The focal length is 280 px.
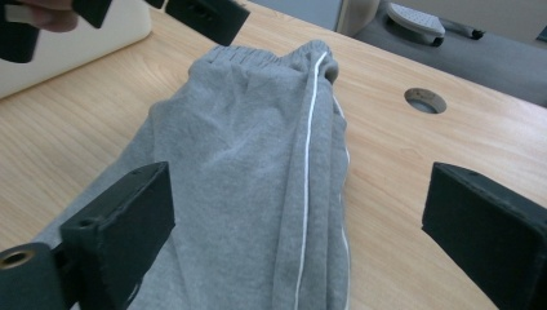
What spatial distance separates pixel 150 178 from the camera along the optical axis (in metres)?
0.078

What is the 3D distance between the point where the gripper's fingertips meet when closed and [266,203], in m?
0.079

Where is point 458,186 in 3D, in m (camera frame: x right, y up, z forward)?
(0.053, -0.009, 0.079)

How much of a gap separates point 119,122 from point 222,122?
11.9 cm

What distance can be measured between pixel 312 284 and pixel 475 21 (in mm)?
1447

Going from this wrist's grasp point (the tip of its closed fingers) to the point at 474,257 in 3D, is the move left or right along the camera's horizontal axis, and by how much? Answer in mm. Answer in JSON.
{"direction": "right", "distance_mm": 45}

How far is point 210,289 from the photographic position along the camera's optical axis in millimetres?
176

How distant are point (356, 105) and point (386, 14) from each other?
1.983 m

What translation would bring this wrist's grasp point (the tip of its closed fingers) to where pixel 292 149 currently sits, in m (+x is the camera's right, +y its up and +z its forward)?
(0.005, 0.011, 0.089)

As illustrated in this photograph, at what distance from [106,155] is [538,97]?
75.17 inches

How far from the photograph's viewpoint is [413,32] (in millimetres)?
1788

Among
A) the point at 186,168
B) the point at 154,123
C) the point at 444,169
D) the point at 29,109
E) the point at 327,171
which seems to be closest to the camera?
the point at 444,169

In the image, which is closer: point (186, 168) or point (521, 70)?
point (186, 168)

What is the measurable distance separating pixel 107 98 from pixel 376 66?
0.333 metres

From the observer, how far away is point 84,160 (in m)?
0.243

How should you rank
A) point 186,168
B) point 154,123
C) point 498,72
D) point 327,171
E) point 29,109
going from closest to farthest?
1. point 327,171
2. point 186,168
3. point 154,123
4. point 29,109
5. point 498,72

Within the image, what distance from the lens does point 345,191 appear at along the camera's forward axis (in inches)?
9.51

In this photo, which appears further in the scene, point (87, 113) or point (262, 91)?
point (87, 113)

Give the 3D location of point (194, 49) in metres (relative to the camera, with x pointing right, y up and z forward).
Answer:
(-0.105, 0.141, 0.375)

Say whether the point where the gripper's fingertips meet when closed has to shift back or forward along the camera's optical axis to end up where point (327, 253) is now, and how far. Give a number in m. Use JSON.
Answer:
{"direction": "forward", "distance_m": 0.050}

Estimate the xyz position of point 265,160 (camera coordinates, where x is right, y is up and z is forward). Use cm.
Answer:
(-0.5, -0.4, 19.9)

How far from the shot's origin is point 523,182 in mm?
262

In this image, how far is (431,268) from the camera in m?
0.203

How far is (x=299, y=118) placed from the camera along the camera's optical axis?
20.3 cm

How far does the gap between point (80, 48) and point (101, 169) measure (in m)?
0.171

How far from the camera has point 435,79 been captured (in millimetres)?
370

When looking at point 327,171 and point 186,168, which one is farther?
point 186,168
